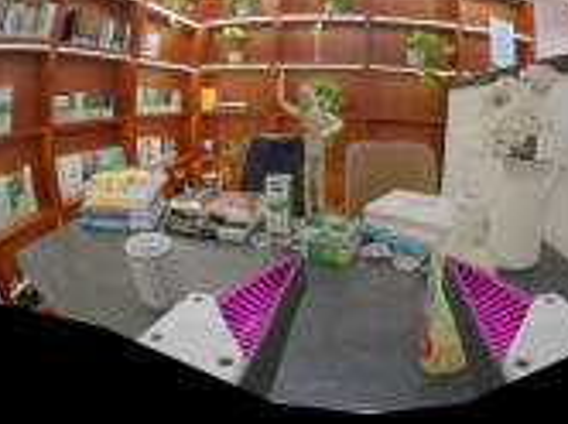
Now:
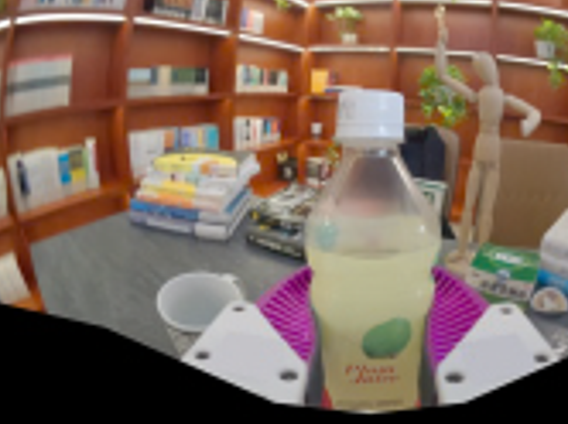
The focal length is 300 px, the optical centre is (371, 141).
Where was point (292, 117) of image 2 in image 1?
[186, 135]
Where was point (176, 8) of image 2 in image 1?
[88, 36]
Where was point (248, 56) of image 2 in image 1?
[146, 79]
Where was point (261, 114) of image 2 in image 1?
[159, 134]
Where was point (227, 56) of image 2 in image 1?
[129, 80]
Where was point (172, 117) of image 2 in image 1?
[87, 142]
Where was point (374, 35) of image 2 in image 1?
[257, 53]
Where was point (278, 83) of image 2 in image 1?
[172, 103]
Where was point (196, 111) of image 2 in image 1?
[105, 134]
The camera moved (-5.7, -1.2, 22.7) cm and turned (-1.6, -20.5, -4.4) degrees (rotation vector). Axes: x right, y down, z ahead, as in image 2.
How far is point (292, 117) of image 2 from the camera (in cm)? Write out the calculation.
Same point in image 1: (186, 135)
Lens distortion: too large to triangulate
Depth: about 282.7 cm
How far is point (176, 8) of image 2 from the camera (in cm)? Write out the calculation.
Same point in image 1: (88, 36)
Lens distortion: too large to triangulate
Depth: about 132.9 cm
